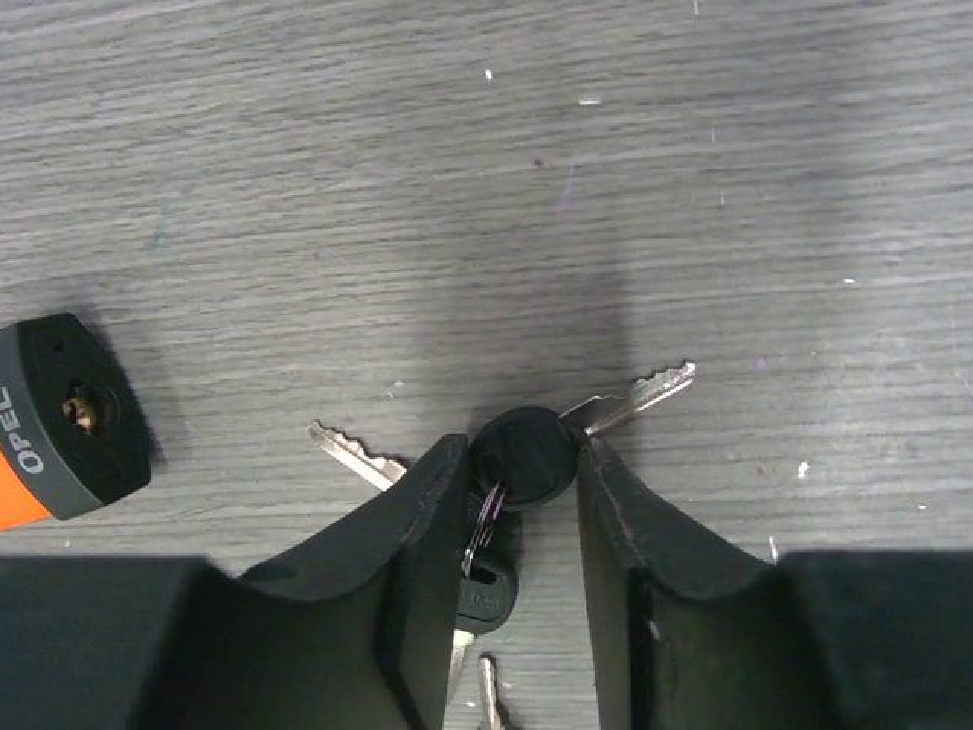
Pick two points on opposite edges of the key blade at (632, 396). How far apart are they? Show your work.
Physical span ≈ 3.0 cm
Edges: (574, 426), (696, 365)
Apparent span = √((696 − 574)² + (426 − 365)²) = 136 px
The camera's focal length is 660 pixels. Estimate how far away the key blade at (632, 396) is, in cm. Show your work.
Depth = focal length × physical span ÷ apparent span = 660 × 3.0 ÷ 136 = 14.6 cm
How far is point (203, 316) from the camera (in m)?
0.16
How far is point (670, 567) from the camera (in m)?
0.08
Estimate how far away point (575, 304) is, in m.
0.14
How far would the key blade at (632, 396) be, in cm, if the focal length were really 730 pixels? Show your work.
Depth = focal length × physical span ÷ apparent span = 730 × 3.0 ÷ 136 = 16.1 cm
